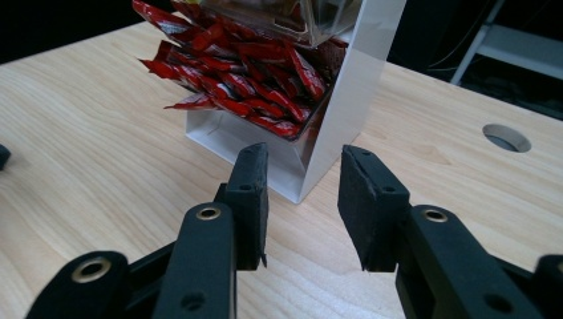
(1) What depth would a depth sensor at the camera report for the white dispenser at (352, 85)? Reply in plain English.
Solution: The white dispenser at (352, 85) is at a depth of 208 millimeters.
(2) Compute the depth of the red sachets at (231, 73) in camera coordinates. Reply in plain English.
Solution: The depth of the red sachets at (231, 73) is 184 millimeters.
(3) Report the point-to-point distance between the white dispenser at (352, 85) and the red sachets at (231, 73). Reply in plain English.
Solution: The distance of the white dispenser at (352, 85) from the red sachets at (231, 73) is about 87 millimeters.
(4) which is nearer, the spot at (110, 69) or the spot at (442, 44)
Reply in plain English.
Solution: Looking at the spot at (110, 69) and the spot at (442, 44), what sits nearer the lens is the spot at (110, 69).
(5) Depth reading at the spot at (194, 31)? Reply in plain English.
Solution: From the look of it, the spot at (194, 31) is 186 millimeters from the camera.
